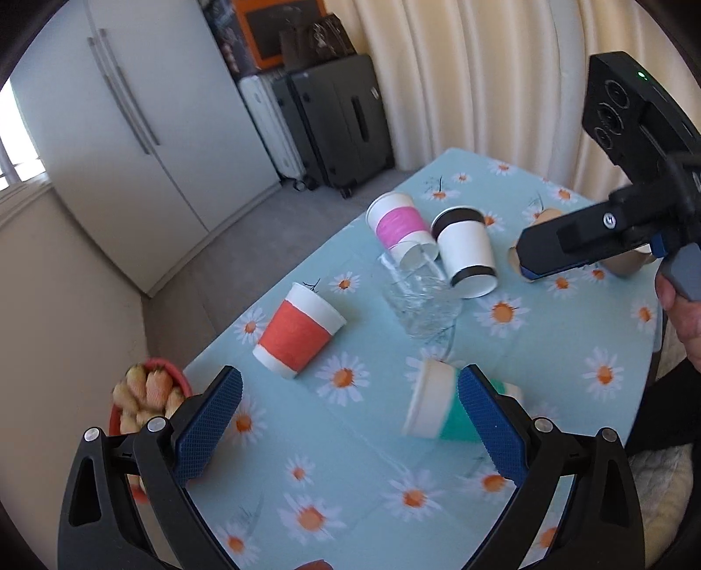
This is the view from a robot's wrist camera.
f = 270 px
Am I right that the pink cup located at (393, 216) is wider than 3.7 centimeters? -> Yes.
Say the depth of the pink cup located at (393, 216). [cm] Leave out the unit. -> 33.5
